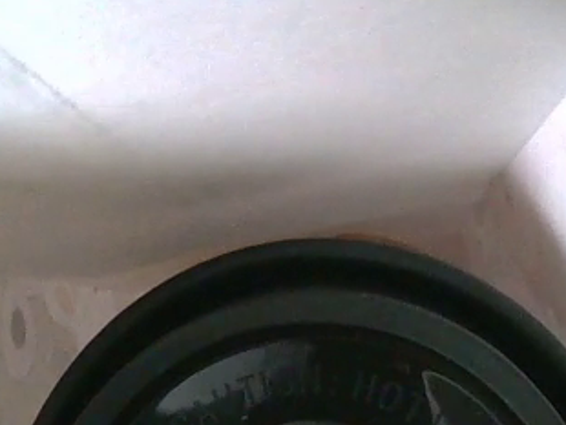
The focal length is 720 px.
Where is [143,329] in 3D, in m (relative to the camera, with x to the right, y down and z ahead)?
(-0.017, 0.015, 0.089)

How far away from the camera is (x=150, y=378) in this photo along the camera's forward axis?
0.078m

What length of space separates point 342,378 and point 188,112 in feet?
0.134

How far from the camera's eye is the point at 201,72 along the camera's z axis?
88 mm

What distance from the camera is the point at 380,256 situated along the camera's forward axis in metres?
0.087

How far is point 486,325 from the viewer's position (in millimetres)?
87

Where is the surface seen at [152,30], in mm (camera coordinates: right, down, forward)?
(-14, -20, 80)

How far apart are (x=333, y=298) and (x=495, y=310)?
2.2 centimetres

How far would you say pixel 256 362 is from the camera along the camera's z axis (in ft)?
0.256

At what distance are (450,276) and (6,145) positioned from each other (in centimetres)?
6.1

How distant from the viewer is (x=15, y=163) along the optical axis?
0.338 ft

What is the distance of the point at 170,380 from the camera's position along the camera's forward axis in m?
0.078

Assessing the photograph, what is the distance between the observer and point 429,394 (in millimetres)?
76

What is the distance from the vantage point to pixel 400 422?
7.6 cm

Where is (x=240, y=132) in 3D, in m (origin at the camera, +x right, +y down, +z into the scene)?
(-0.006, -0.011, 0.101)

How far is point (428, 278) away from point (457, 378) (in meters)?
0.015
